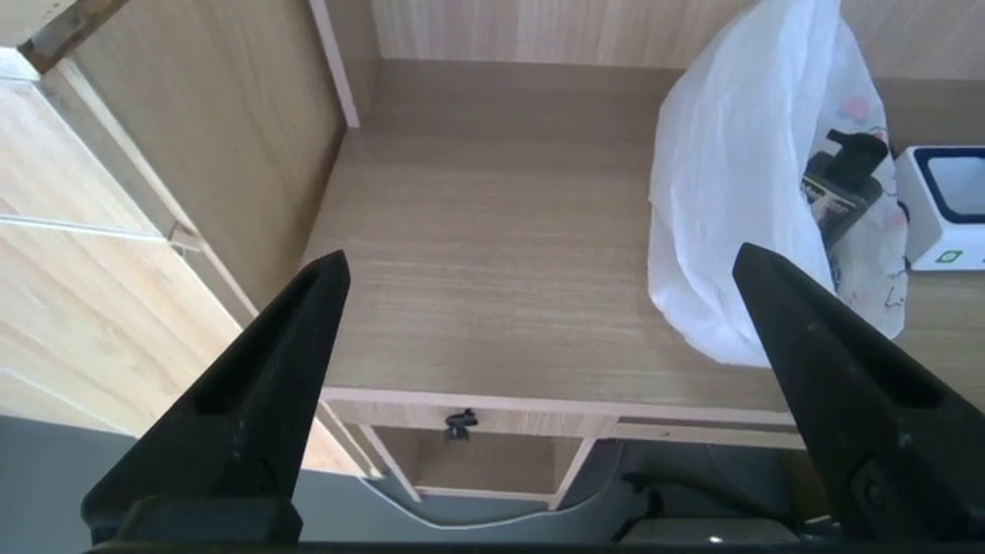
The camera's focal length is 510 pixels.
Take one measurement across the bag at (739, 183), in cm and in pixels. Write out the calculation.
Physical span ≈ 22.3 cm
Endpoints: (650, 183), (896, 183)
Apparent span = 896 - 650 = 246 px
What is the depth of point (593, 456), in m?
1.050
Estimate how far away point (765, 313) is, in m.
0.117
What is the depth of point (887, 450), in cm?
7.8
